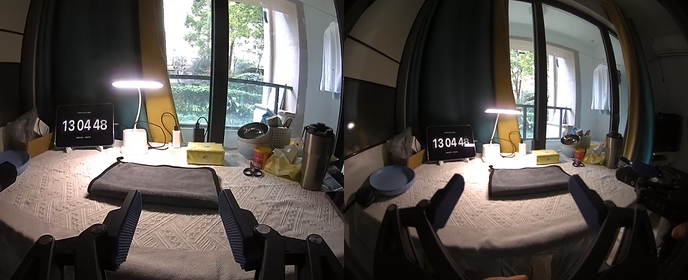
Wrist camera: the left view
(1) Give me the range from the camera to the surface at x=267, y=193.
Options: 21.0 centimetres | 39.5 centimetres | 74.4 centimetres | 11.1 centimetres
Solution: 39.5 centimetres
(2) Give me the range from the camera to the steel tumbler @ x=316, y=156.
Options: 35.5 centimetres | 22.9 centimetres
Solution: 35.5 centimetres
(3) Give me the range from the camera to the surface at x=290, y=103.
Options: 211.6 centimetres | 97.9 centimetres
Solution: 211.6 centimetres
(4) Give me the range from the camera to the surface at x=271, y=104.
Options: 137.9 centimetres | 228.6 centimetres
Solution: 228.6 centimetres
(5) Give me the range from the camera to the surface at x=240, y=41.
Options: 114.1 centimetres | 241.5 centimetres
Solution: 241.5 centimetres
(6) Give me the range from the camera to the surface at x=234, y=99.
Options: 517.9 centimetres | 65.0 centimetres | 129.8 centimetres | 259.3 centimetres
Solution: 259.3 centimetres
